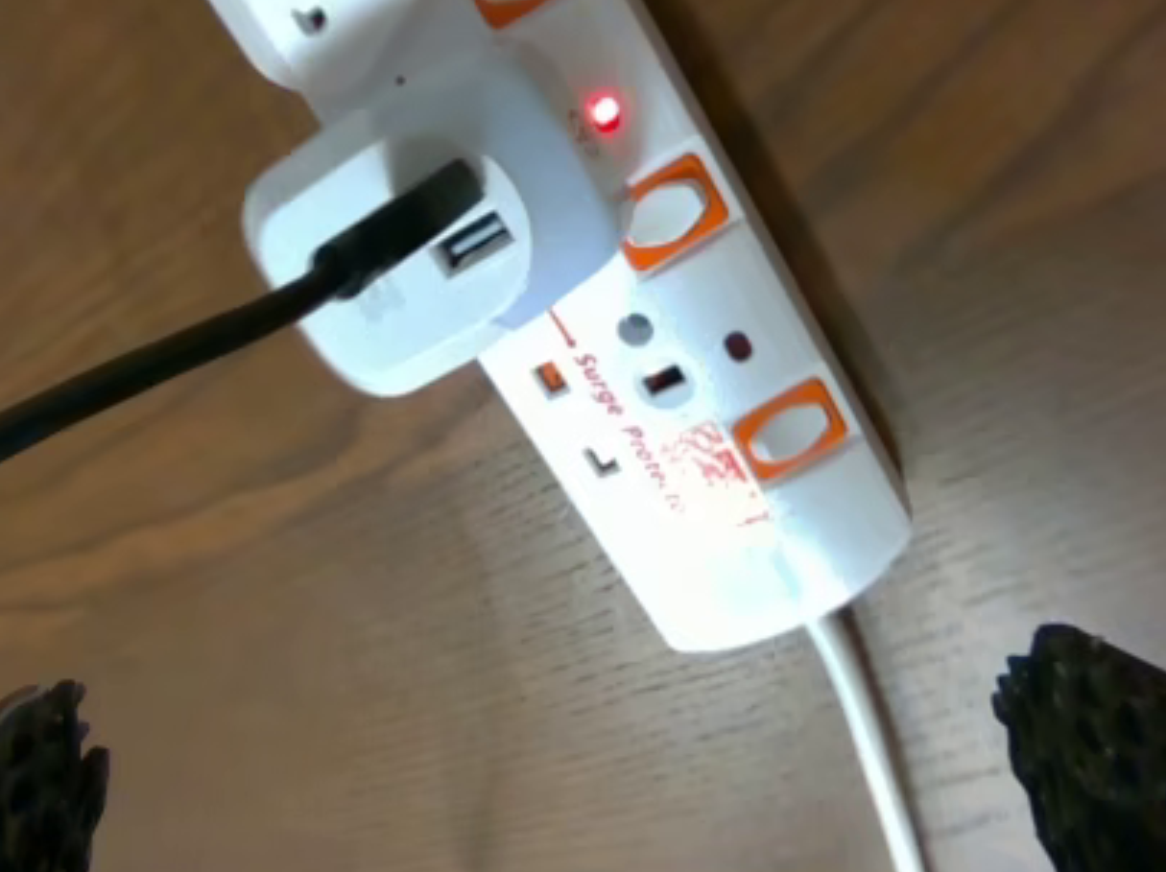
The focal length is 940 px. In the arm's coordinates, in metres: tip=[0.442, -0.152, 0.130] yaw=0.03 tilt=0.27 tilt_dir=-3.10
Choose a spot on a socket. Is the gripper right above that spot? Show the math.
Socket: at (706, 352)
Spot straight below the gripper: (662, 341)
Offset right in the image ≈ 0.009 m
Offset up in the image ≈ -0.002 m
Image right, in the arm's axes = (cos(yaw), sin(yaw)) = (cos(0.03), sin(0.03)) = (1.000, 0.030)
Image up, in the arm's axes = (-sin(yaw), cos(yaw)) = (-0.030, 1.000)
Move = offset right × image right + offset up × image up = 0.009 × (1.000, 0.030) + (-0.002) × (-0.030, 1.000) = (0.009, -0.002) m
Goal = tip + move = (0.442, -0.152) + (0.009, -0.002) = (0.451, -0.154) m
Length of the move = √(0.009² + (-0.002)²) = 0.009 m
Lined up (within 0.02 m)? 0.009 < 0.02, so yes
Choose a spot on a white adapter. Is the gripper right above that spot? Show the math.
White adapter: at (418, 323)
Spot straight below the gripper: (662, 341)
Offset right in the image ≈ -0.042 m
Offset up in the image ≈ 0.011 m
Image right, in the arm's axes = (cos(yaw), sin(yaw)) = (cos(0.03), sin(0.03)) = (1.000, 0.030)
Image up, in the arm's axes = (-sin(yaw), cos(yaw)) = (-0.030, 1.000)
Move = offset right × image right + offset up × image up = -0.042 × (1.000, 0.030) + 0.011 × (-0.030, 1.000) = (-0.042, 0.010) m
Goal = tip + move = (0.442, -0.152) + (-0.042, 0.010) = (0.400, -0.142) m
Length of the move = √((-0.042)² + 0.010²) = 0.043 m
Lined up (within 0.02 m)? 0.043 ≥ 0.02, so no
